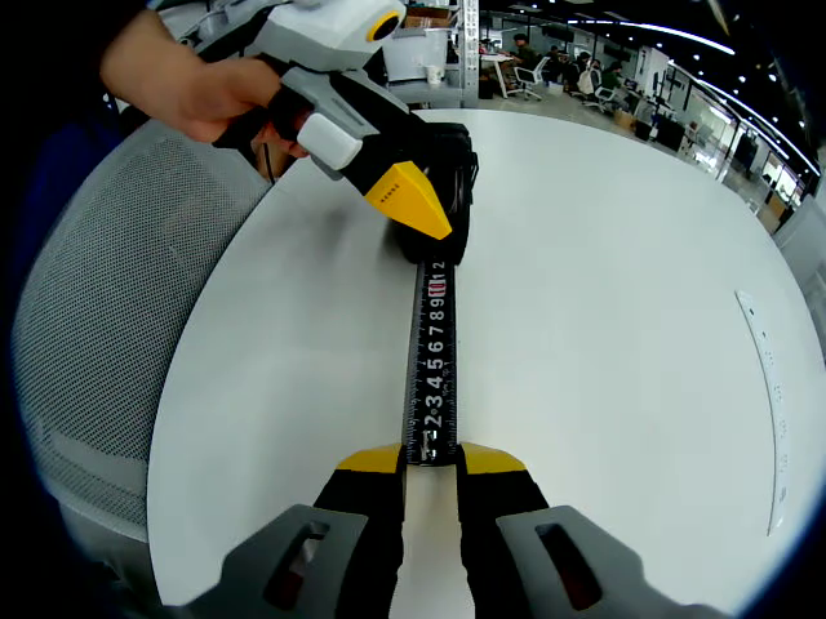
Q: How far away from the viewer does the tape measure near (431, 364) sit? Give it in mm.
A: 129 mm
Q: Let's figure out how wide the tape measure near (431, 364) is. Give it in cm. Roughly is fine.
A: 2 cm
